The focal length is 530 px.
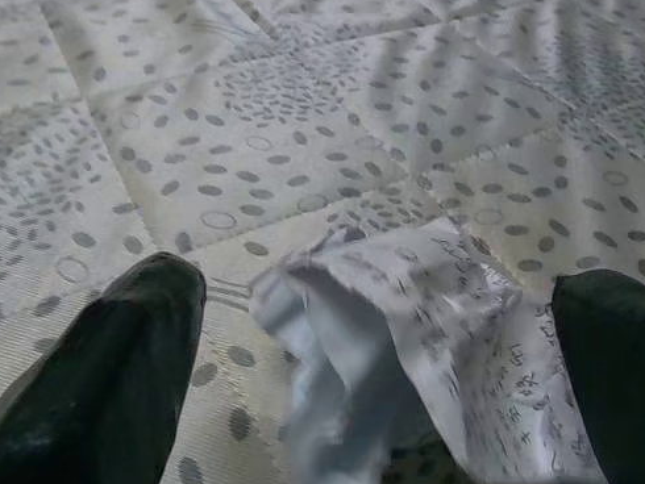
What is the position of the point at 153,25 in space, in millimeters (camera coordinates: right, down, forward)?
(-83, -107, 270)

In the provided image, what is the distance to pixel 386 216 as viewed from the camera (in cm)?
18.9

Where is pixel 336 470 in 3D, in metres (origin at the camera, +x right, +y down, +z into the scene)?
(0.003, 0.054, 0.124)

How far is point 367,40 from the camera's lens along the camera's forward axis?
0.899ft

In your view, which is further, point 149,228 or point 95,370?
point 149,228

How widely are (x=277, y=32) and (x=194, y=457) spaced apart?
214 mm

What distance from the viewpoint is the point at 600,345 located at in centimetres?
8.3

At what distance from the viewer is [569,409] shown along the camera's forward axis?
11.9 centimetres

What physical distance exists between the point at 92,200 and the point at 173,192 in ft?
0.087

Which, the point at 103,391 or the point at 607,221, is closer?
the point at 103,391

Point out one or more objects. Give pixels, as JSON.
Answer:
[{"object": "crumpled paper", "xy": [427, 343]}]

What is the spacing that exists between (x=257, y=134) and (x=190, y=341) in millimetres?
137

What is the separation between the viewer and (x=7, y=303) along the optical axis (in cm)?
15.5

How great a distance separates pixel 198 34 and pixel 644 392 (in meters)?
0.252

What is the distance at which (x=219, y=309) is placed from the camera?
0.518 ft

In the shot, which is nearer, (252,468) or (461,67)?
(252,468)

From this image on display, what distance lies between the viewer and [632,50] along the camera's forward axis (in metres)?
0.291

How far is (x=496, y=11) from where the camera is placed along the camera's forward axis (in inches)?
12.19
